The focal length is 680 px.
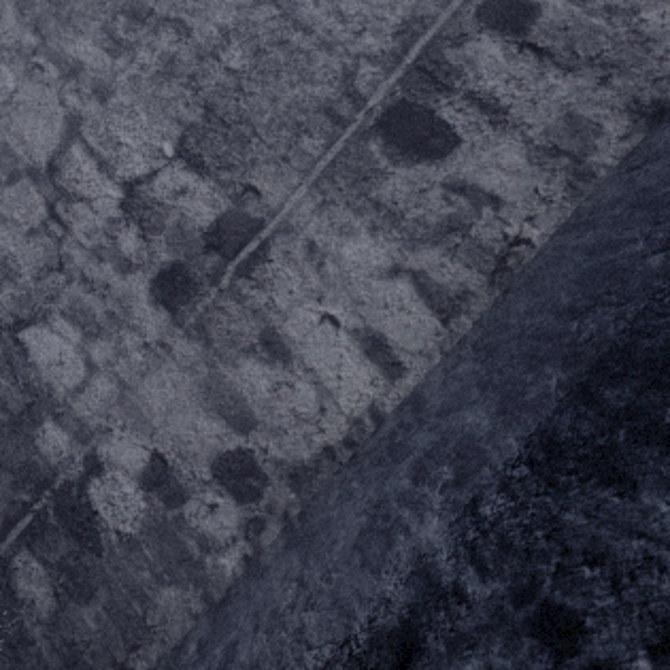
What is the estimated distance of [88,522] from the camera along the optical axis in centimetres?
220

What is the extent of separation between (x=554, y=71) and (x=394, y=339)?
98 centimetres

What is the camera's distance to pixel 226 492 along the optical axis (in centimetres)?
211

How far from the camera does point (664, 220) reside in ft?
5.25

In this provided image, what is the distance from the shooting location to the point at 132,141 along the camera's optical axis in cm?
260

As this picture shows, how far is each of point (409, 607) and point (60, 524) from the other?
1450mm

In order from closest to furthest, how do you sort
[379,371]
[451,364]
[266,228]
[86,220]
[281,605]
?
[281,605]
[451,364]
[379,371]
[266,228]
[86,220]

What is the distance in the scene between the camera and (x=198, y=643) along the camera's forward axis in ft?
6.18

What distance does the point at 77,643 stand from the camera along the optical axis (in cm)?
209

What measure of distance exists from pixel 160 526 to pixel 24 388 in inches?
30.5

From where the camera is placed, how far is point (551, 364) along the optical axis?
5.01 feet

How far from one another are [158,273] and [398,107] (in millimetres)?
1002

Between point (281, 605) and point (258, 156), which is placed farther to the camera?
point (258, 156)

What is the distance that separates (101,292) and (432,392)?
4.22 ft

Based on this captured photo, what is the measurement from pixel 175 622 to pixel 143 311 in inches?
41.1

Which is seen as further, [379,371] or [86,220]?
[86,220]

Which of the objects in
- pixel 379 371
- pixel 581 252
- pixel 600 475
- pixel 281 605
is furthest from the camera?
pixel 379 371

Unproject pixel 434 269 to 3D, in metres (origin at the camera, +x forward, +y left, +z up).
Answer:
(2.14, -0.30, 0.20)

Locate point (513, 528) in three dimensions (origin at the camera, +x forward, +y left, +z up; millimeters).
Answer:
(1202, -305, -340)

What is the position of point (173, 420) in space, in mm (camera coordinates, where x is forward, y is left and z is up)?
(2224, 547, -288)

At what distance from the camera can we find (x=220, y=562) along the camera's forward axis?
2049 millimetres

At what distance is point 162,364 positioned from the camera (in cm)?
229

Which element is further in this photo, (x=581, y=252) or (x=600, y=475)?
(x=581, y=252)
